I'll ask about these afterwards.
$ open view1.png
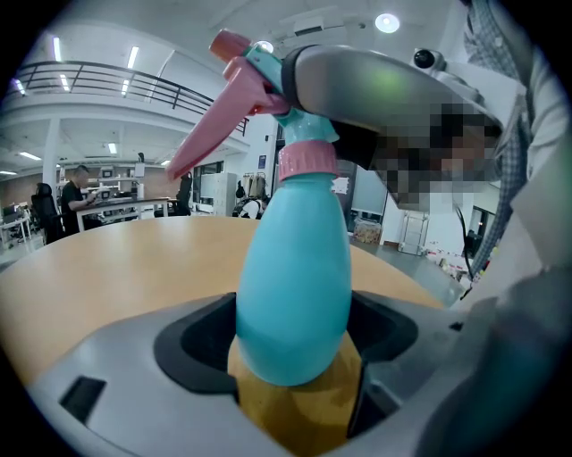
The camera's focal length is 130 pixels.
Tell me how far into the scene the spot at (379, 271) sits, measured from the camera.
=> 10.0 inches
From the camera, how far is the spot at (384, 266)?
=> 11.0 inches
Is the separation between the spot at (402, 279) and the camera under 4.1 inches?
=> no
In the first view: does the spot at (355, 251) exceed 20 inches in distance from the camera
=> no
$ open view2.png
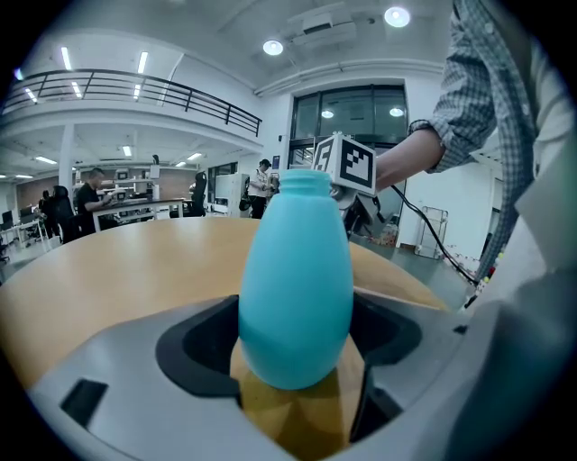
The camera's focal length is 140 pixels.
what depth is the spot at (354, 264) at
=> 11.6 inches
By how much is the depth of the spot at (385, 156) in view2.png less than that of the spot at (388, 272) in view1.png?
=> 2.4 inches
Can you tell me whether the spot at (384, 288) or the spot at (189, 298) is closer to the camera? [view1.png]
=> the spot at (189, 298)
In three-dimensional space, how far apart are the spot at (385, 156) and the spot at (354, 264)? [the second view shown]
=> 9.2 inches
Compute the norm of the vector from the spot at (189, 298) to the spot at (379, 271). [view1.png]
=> 13.4 inches
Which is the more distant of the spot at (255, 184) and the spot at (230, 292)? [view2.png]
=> the spot at (255, 184)
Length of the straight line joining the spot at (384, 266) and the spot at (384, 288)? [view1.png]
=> 4.3 inches
